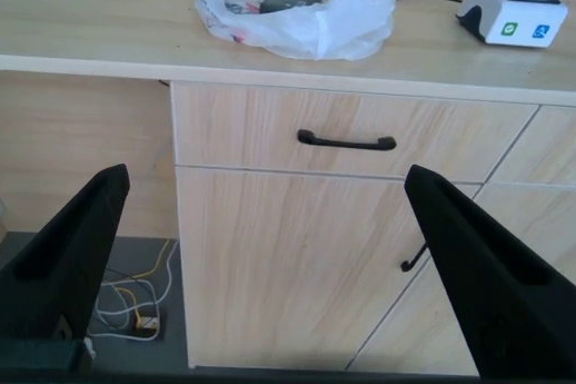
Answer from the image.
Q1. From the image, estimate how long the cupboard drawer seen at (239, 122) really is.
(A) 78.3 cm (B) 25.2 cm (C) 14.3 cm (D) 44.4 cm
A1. (D)

